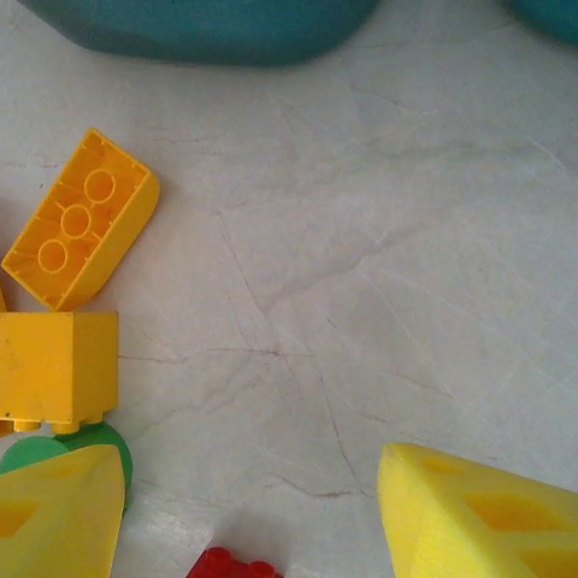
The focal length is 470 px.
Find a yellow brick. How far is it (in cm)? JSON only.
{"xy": [58, 358], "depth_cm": 16.2}
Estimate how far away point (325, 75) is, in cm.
17.5
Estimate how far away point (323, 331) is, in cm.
17.1
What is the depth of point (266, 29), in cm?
14.5
